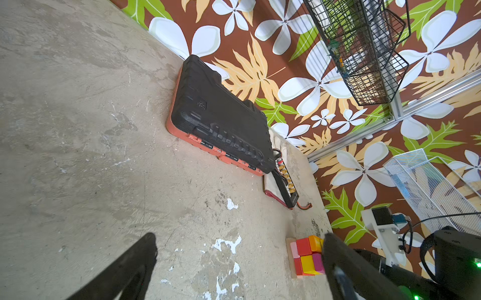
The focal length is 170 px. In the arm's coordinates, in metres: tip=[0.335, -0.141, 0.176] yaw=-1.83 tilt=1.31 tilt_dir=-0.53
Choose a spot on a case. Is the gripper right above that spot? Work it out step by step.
Case: pixel (218, 114)
Going straight down, the gripper lands at: (127, 279)
Error right in the image ≈ 0.045 m
Error up in the image ≈ 0.244 m
Image right, in the arm's axes = (cos(yaw), sin(yaw)) = (cos(-1.83), sin(-1.83)) = (-0.256, -0.967)
Image up, in the arm's axes = (-sin(yaw), cos(yaw)) = (0.967, -0.256)
Move = error right * image right + error up * image up = 0.045 * (-0.256, -0.967) + 0.244 * (0.967, -0.256) = (0.224, -0.106) m
New position = tip + move = (0.335, -0.141) + (0.224, -0.106) = (0.559, -0.247) m
Distance to move = sqrt(0.224^2 + (-0.106)^2) = 0.248 m
Lined up (within 0.02 m)? 0.248 >= 0.02, so no
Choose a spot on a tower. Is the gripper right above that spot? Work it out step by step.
Tower: pixel (308, 255)
Going straight down, the gripper lands at: (127, 279)
Error right in the image ≈ 0.322 m
Error up in the image ≈ 0.056 m
Image right, in the arm's axes = (cos(yaw), sin(yaw)) = (cos(-1.83), sin(-1.83)) = (-0.256, -0.967)
Image up, in the arm's axes = (-sin(yaw), cos(yaw)) = (0.967, -0.256)
Move = error right * image right + error up * image up = 0.322 * (-0.256, -0.967) + 0.056 * (0.967, -0.256) = (-0.028, -0.326) m
New position = tip + move = (0.335, -0.141) + (-0.028, -0.326) = (0.307, -0.467) m
Distance to move = sqrt((-0.028)^2 + (-0.326)^2) = 0.327 m
Lined up (within 0.02 m)? 0.327 >= 0.02, so no
